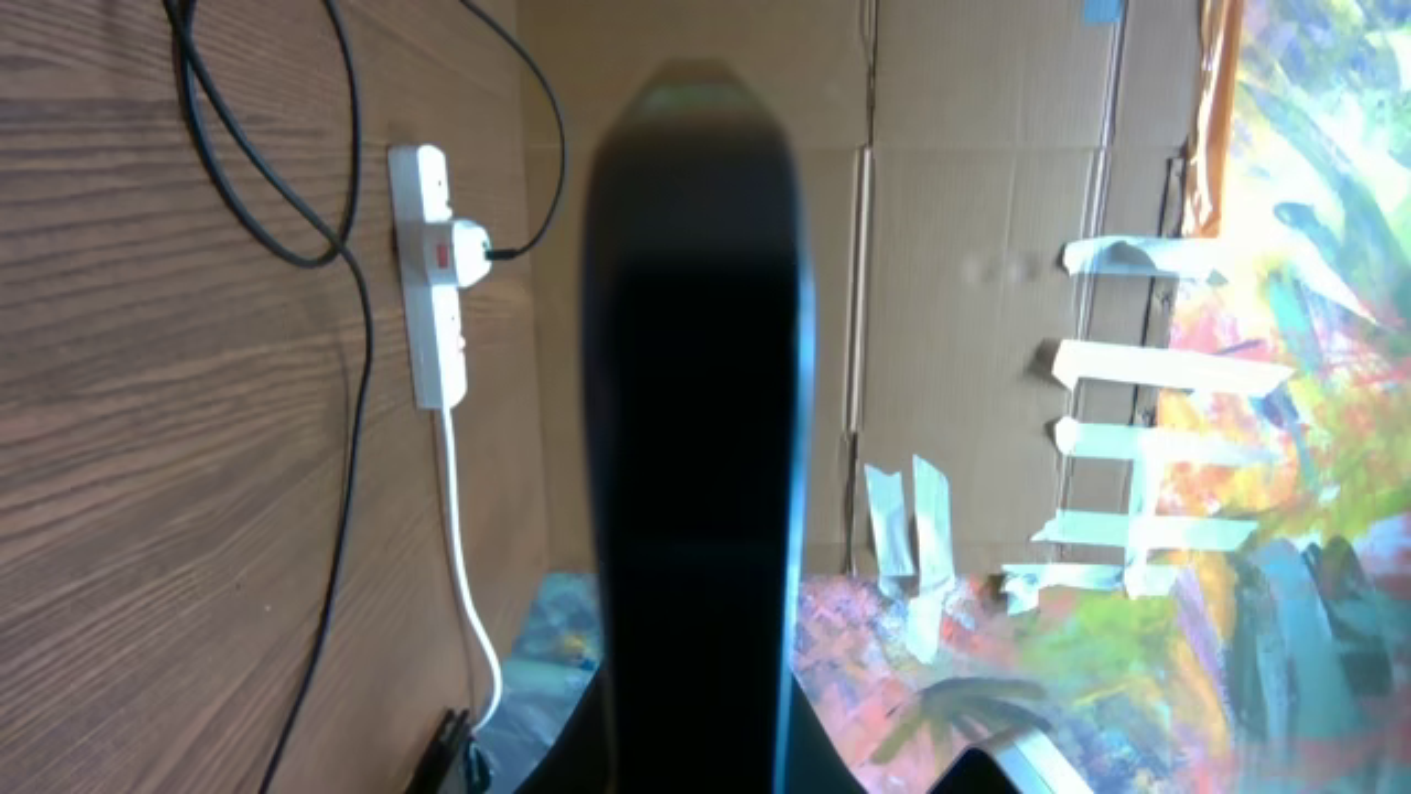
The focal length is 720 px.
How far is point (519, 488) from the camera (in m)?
0.880
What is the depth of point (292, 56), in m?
0.406
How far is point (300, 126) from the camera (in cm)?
41.6
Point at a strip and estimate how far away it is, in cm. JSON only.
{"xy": [1090, 360], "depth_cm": 98.4}
